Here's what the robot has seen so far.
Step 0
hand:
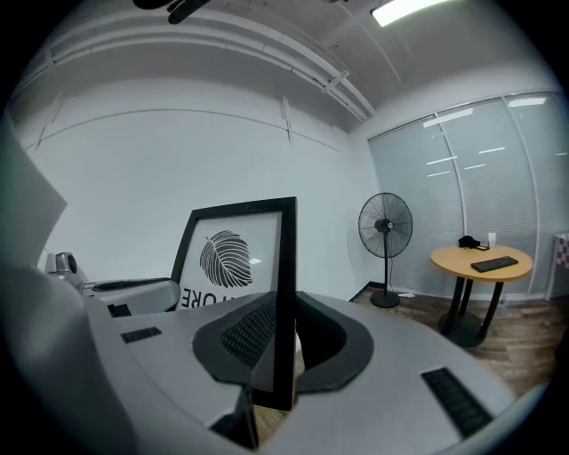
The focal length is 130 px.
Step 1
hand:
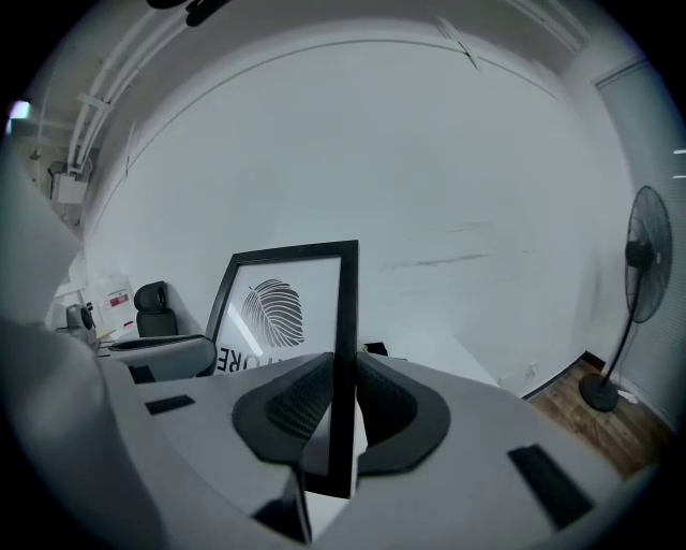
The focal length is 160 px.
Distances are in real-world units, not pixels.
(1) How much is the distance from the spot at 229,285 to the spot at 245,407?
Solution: 0.13 metres
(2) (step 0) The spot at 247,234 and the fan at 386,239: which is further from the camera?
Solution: The fan at 386,239
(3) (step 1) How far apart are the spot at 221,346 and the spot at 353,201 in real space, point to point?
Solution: 0.50 metres
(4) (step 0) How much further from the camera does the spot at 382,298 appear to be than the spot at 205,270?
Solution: 1.36 metres
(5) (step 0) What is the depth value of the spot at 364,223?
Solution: 1.64 metres
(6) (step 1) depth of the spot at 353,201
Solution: 0.50 metres
